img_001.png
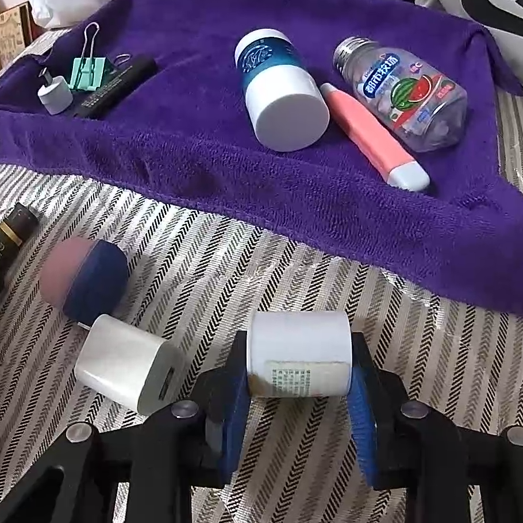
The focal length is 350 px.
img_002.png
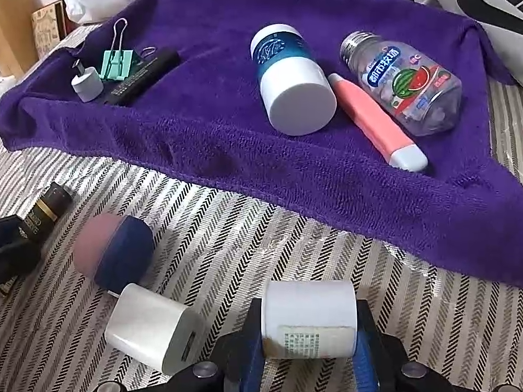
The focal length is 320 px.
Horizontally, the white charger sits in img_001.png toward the left.
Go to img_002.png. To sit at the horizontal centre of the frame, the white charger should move right.
